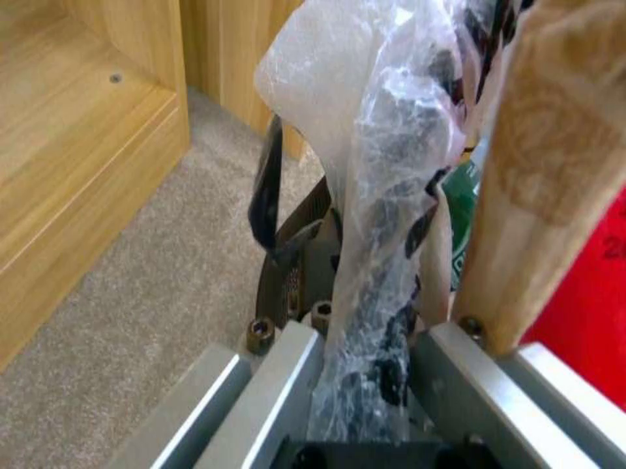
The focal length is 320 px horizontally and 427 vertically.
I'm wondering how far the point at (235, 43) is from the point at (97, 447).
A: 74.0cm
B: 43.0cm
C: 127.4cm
B
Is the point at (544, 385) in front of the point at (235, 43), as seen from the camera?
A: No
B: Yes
B
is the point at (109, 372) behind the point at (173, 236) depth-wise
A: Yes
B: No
B
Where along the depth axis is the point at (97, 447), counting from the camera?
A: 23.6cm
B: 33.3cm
B
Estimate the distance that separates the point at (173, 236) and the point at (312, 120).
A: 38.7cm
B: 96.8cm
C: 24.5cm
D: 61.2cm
A
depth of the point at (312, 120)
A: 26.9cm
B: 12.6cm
B
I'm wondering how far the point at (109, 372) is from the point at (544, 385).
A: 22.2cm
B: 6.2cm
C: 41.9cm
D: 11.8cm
C
